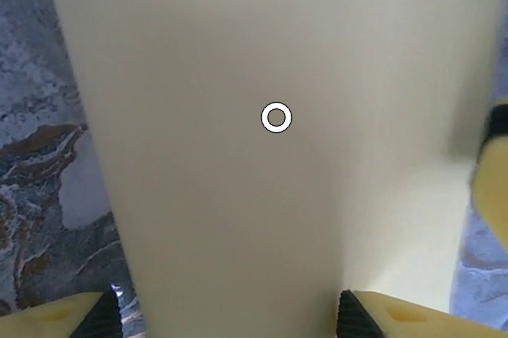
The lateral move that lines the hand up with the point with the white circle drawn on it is 0.4in right.
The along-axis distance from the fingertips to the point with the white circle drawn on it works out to 0.6in.
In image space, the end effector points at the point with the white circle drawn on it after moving up.
